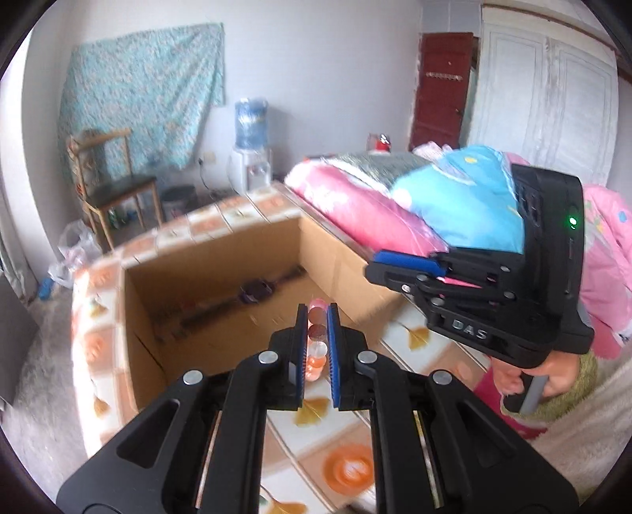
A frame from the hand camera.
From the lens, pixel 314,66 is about 1.736m away.
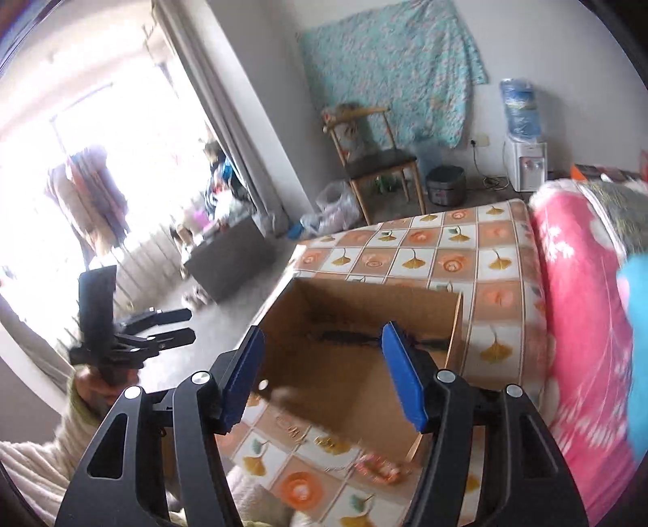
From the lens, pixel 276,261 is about 1.769m away.
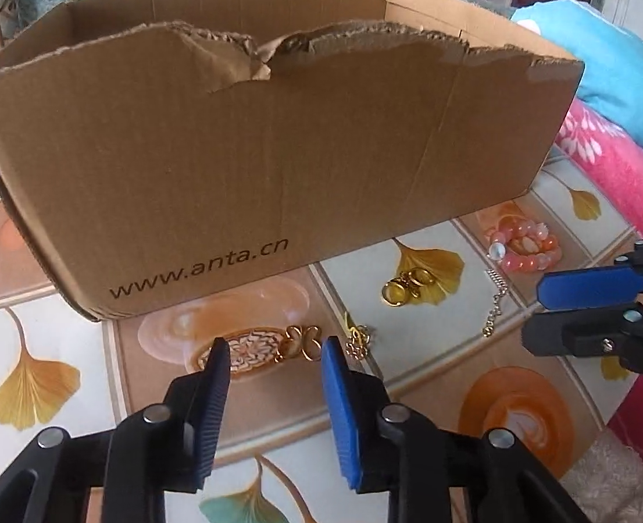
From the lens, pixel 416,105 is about 0.124m away.
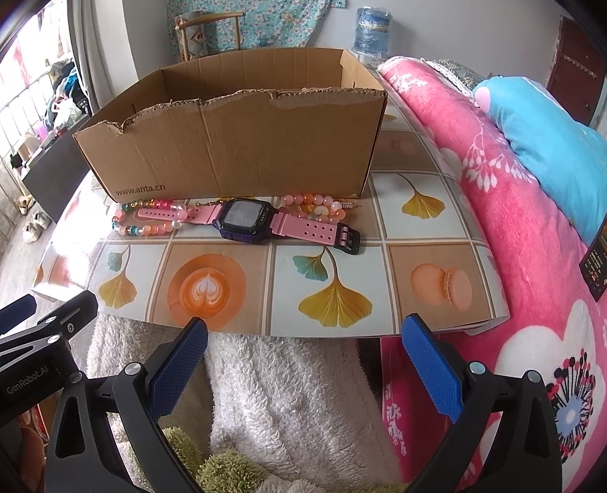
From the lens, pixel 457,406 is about 0.052m away.
